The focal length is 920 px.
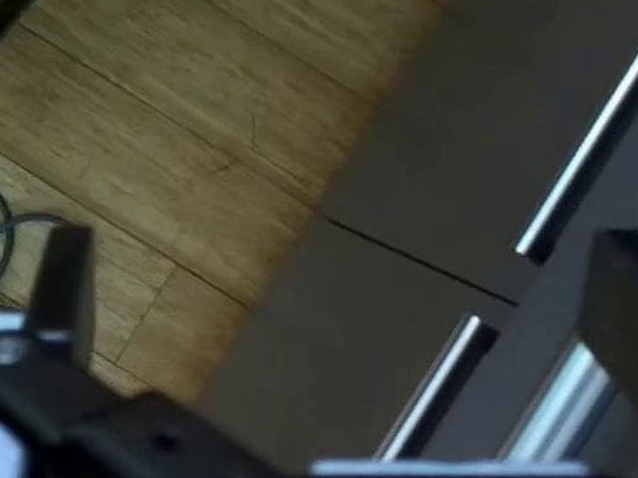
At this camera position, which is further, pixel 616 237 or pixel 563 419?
pixel 563 419

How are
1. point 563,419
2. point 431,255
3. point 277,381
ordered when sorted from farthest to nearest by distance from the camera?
1. point 277,381
2. point 431,255
3. point 563,419

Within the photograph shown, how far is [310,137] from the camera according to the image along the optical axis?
1052 millimetres

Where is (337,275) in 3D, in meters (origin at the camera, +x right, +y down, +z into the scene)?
(0.013, 0.028, 0.736)

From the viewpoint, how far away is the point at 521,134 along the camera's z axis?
1.671 ft

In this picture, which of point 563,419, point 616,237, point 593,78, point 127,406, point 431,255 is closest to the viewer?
point 127,406

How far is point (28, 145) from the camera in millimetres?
1004

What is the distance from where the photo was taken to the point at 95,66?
1005 millimetres

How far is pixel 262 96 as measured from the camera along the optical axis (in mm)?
1039

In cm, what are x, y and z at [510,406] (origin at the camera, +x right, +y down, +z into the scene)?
(5.8, 5.1, 30.4)

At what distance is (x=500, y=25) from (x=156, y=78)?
1.442 ft

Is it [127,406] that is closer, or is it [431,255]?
[127,406]

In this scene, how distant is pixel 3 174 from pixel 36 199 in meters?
0.048

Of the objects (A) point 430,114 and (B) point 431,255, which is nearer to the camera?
(B) point 431,255

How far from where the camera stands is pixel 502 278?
409 millimetres

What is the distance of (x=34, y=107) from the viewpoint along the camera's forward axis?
1000 millimetres

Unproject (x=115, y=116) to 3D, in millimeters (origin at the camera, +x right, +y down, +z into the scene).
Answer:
(-231, -139, 1016)

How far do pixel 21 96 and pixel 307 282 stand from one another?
1.371 ft

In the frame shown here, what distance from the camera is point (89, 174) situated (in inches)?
40.13

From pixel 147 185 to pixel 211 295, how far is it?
14.6 centimetres

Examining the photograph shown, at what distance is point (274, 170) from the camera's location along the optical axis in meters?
1.050

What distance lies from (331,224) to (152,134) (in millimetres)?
261

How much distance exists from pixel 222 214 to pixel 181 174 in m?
0.066
